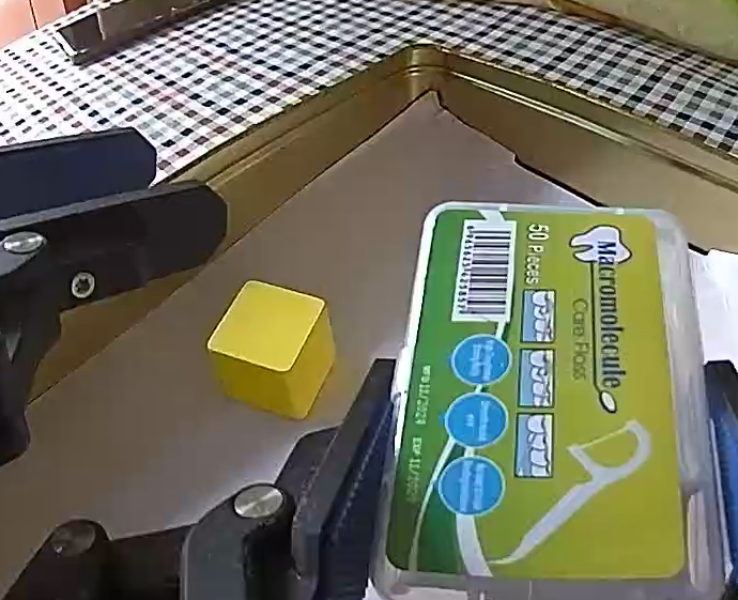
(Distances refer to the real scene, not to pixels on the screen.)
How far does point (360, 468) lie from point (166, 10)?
43.3 centimetres

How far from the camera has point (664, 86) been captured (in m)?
0.318

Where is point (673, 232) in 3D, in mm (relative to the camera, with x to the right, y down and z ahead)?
(56, -12, 112)

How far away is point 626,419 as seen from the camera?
0.305 ft

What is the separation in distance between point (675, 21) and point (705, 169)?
6.99 inches

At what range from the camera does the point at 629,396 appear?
0.312 ft

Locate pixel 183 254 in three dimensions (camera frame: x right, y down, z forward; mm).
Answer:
(-39, -8, 133)

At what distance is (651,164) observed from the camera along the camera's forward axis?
0.228 m

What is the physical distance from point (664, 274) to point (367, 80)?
0.595 feet

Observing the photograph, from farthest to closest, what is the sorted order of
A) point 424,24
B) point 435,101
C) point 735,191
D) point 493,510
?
point 424,24 > point 435,101 > point 735,191 > point 493,510

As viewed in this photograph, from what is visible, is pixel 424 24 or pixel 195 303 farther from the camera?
pixel 424 24

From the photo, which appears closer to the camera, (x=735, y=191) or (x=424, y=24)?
(x=735, y=191)

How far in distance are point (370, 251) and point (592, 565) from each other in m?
0.170

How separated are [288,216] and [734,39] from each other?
0.878 feet

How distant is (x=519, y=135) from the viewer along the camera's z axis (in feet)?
0.870

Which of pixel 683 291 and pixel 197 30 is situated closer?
pixel 683 291

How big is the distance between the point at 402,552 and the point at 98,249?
7.3cm

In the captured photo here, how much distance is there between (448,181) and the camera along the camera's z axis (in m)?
0.262

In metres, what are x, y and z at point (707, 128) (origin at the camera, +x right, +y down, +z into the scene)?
(0.169, -0.085, 0.291)

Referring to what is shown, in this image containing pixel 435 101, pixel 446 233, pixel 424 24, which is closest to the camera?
pixel 446 233

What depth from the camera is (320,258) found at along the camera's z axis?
0.793 ft

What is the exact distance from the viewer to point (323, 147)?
0.861ft

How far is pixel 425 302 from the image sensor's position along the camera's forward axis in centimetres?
11.4
